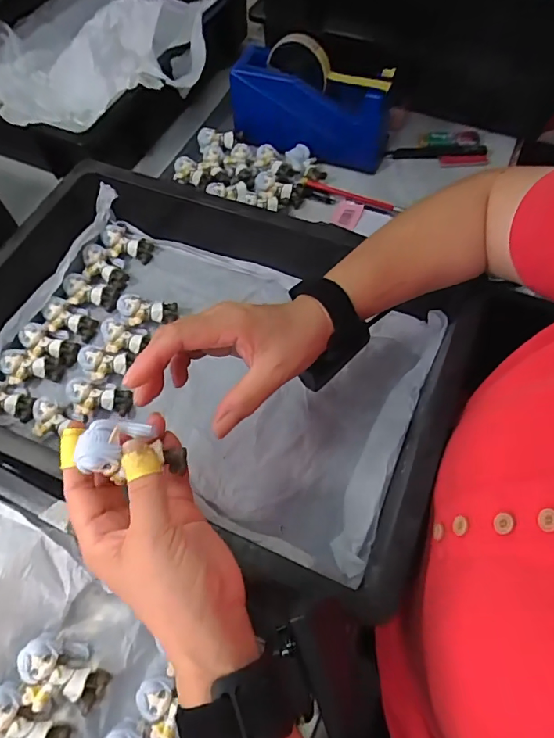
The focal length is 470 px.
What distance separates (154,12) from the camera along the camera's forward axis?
55.7cm

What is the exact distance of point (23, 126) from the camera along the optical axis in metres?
0.518

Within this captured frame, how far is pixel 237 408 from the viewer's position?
0.300 metres

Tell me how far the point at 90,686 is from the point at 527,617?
0.294 metres

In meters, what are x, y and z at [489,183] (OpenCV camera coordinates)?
(0.164, -0.143, 0.359)

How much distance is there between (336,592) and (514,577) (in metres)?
0.115

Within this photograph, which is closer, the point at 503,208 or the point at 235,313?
the point at 235,313

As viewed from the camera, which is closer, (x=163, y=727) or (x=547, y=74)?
(x=163, y=727)

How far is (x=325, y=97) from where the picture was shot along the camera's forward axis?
0.511m

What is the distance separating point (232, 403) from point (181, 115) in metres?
0.505

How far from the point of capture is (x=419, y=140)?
57.2 cm

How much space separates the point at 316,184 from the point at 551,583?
0.477 m

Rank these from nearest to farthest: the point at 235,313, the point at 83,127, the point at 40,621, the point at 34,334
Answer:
the point at 235,313 < the point at 40,621 < the point at 34,334 < the point at 83,127

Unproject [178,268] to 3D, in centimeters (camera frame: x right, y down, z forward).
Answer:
(-11.4, -11.7, 54.1)

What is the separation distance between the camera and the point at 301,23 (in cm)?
55.0

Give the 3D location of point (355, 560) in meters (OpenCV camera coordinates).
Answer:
(0.061, 0.148, 0.361)

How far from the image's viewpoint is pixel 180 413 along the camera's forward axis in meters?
0.455

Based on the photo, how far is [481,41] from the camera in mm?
482

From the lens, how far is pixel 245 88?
54.5 cm

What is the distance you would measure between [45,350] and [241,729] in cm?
39.9

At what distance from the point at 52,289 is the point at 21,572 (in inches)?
11.43

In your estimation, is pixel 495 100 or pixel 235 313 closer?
pixel 235 313

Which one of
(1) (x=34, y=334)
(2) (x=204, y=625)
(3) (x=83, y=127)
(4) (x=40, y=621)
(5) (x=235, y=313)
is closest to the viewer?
(2) (x=204, y=625)
